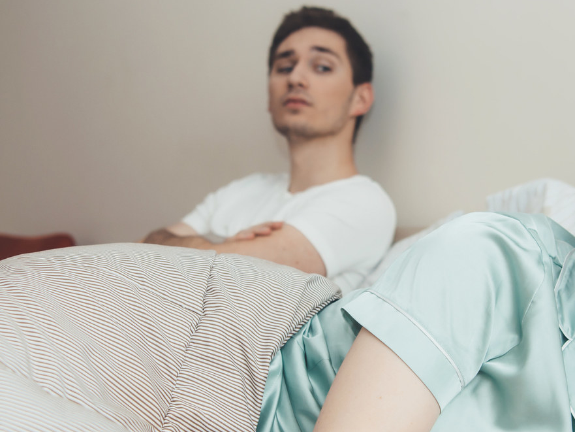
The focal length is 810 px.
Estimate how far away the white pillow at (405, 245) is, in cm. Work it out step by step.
Edges: (362, 285), (459, 210)
True size ≈ 26.6 cm
Size in the image = sqrt((459 - 362)^2 + (285 - 210)^2) = 123 px
Distance = focal length * true size / size in the image = 810 * 26.6 / 123 = 175.2 cm
